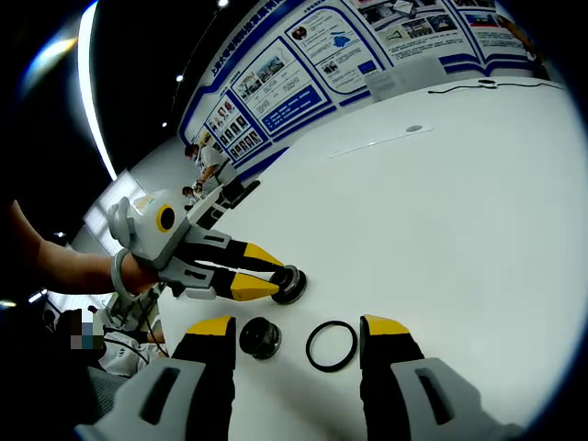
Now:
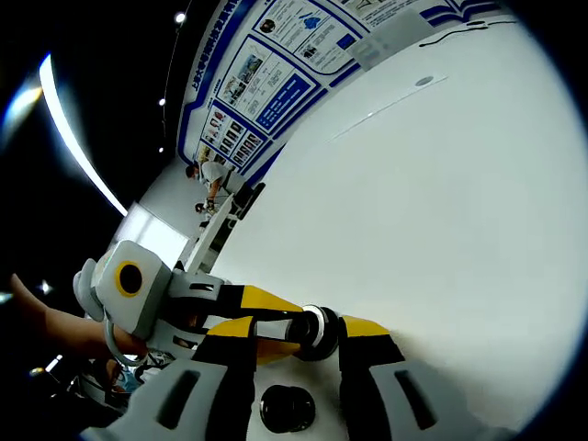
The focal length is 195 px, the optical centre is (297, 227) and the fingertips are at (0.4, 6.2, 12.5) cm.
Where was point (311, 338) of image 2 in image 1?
[285, 285]
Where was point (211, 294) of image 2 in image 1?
[221, 244]
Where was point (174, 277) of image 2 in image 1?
[191, 228]
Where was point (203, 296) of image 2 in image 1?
[215, 244]
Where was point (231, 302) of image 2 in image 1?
[236, 252]
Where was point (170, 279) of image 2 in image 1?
[188, 229]
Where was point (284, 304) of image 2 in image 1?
[273, 260]
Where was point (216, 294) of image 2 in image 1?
[225, 245]
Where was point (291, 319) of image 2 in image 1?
[275, 272]
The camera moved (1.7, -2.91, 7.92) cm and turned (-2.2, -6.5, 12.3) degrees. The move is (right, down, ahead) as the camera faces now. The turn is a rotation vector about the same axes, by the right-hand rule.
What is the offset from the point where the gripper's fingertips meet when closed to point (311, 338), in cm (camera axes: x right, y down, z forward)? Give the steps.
Same point in image 1: (285, 285)
Lens distortion: too large to triangulate
Depth ≈ 11.5 cm
Right of the camera ≈ 0.9 cm
Down from the camera ≈ 7.4 cm
Offset = (right, down, depth) − fingertips = (0.9, 7.4, 11.5) − (0.4, 6.2, 12.5) = (0.5, 1.2, -1.0) cm
Would closing now pinch that exact spot? maybe
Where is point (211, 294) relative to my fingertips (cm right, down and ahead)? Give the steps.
Same point in image 1: (221, 244)
Lens distortion: too large to triangulate
Depth ≈ 13.9 cm
Right of the camera ≈ -6.9 cm
Down from the camera ≈ 5.4 cm
Offset = (right, down, depth) − fingertips = (-6.9, 5.4, 13.9) − (0.4, 6.2, 12.5) = (-7.3, -0.8, 1.4) cm
Would closing now pinch that exact spot? no
